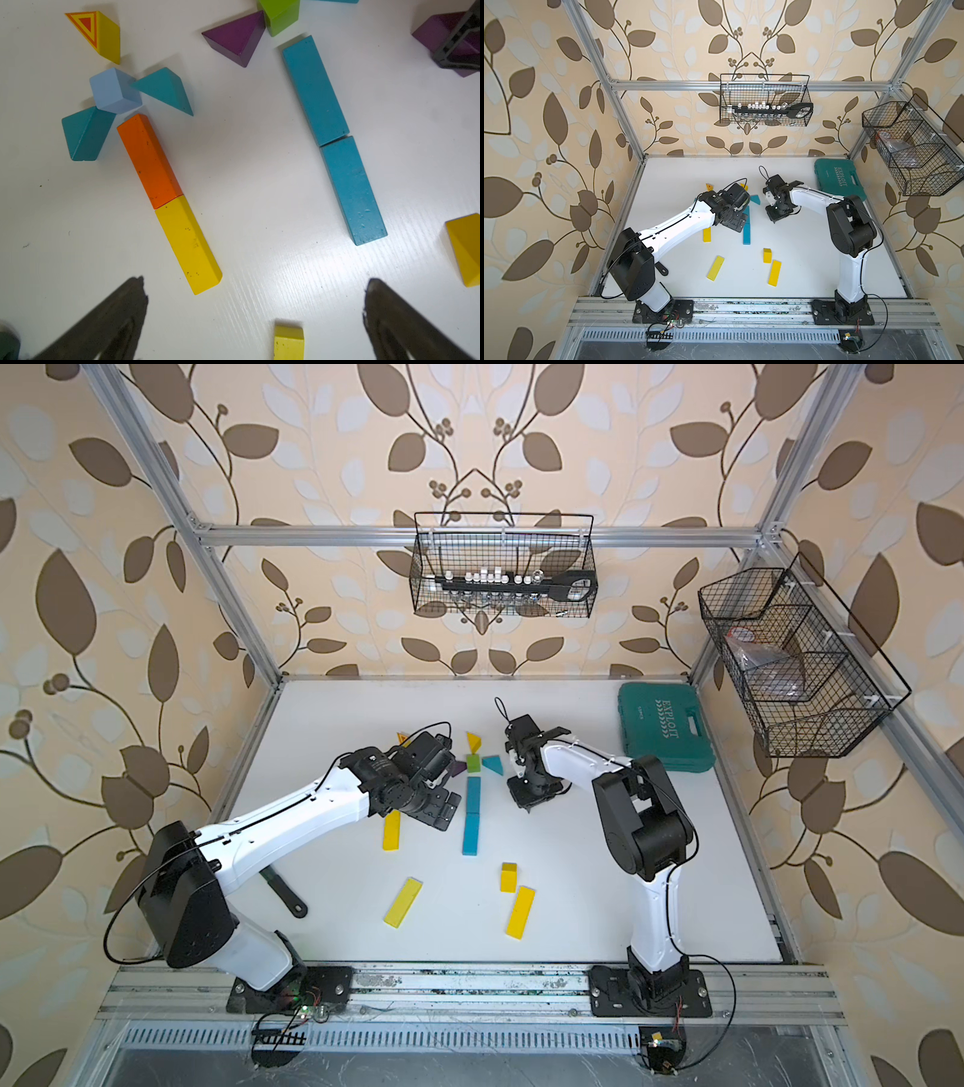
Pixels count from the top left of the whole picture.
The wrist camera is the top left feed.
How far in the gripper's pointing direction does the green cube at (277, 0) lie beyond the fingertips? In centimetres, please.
16.4 centimetres.

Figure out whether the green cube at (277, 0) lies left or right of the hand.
Right.

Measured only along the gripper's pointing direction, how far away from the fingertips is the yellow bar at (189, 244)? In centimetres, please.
10.4 centimetres.

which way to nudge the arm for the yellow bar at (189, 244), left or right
Left.

